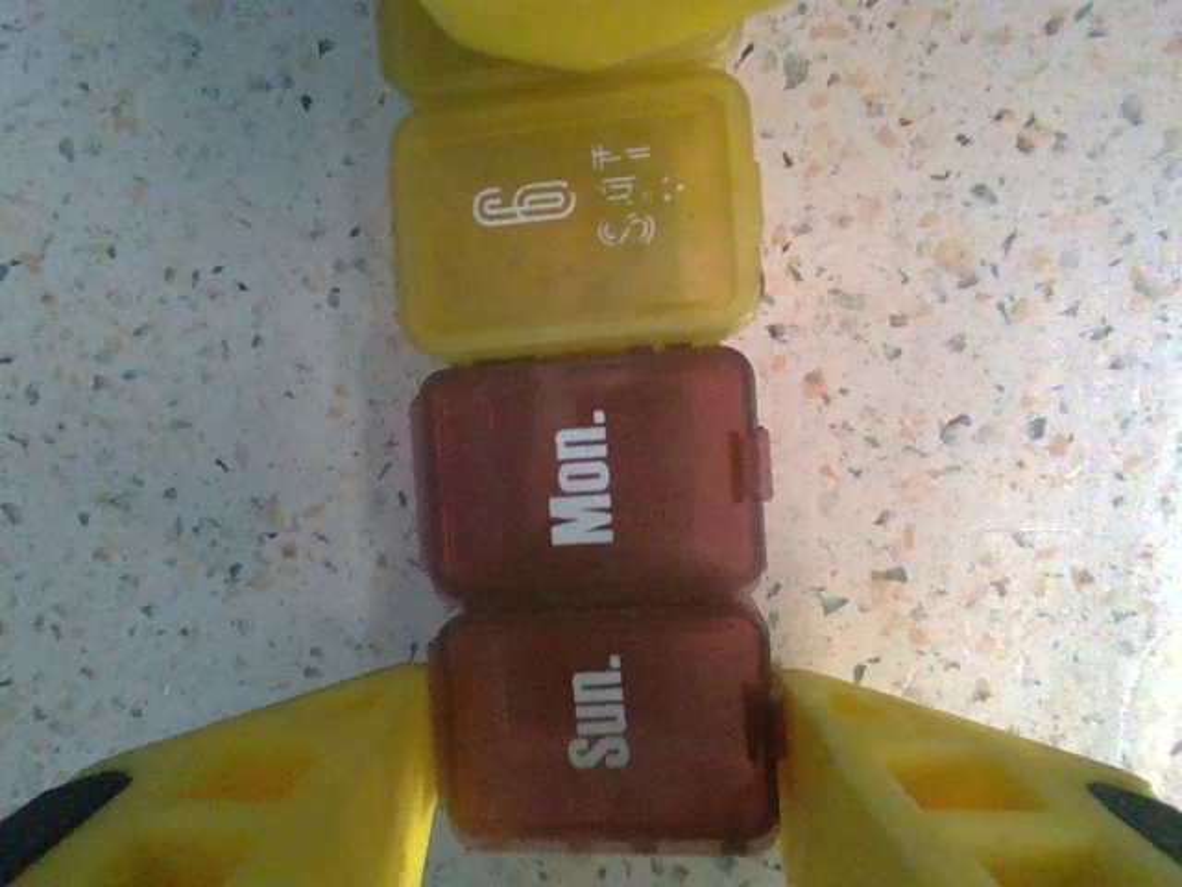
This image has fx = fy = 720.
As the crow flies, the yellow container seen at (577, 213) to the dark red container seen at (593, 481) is 1.2 inches.
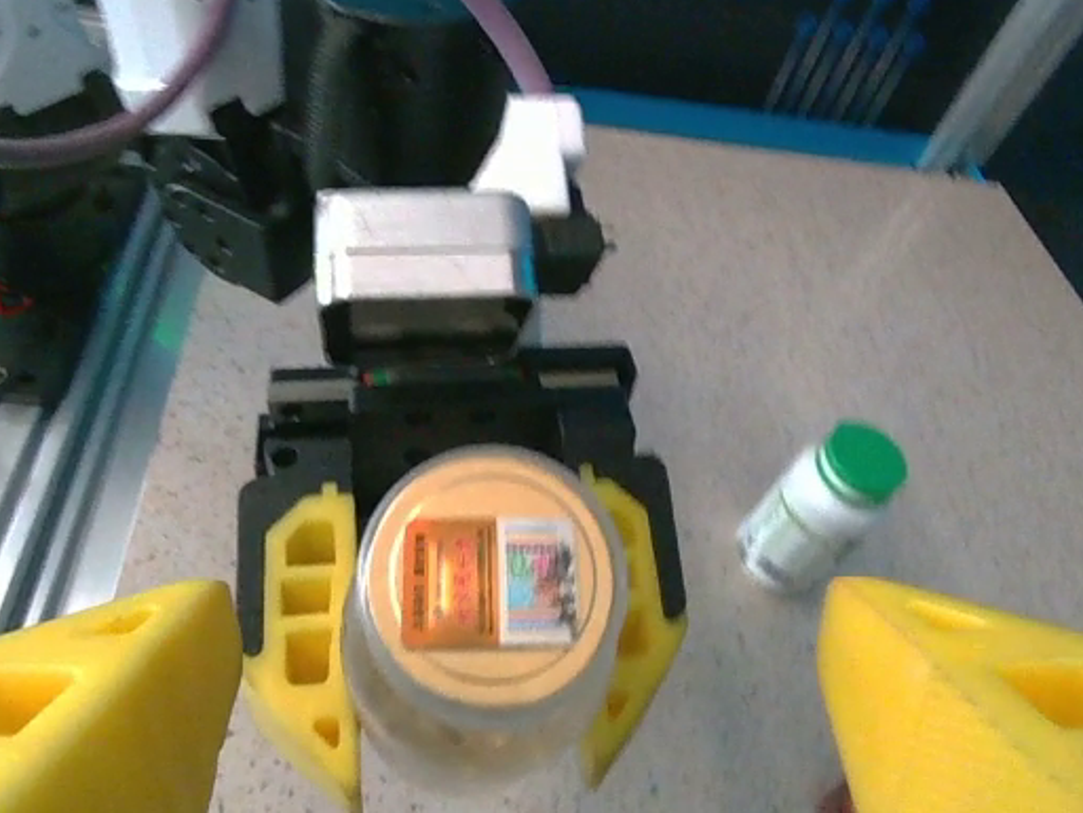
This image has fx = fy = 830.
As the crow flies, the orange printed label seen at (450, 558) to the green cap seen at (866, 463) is 12.7 inches.
